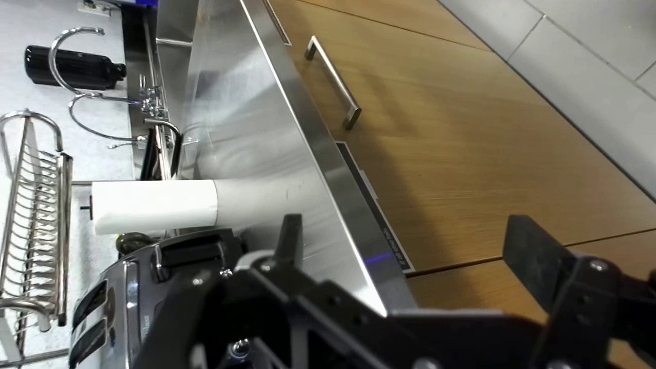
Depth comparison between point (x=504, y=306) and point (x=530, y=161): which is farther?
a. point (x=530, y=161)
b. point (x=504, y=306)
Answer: a.
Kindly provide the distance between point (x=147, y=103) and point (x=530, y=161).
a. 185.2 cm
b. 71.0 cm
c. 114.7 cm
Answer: c.
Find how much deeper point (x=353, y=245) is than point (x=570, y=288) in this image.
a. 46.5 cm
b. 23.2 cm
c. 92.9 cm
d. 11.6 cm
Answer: b.
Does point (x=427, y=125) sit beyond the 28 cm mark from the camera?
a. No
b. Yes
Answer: b.
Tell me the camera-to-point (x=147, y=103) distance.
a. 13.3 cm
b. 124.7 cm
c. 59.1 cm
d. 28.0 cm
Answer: b.
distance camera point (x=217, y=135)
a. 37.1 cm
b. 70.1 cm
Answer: b.
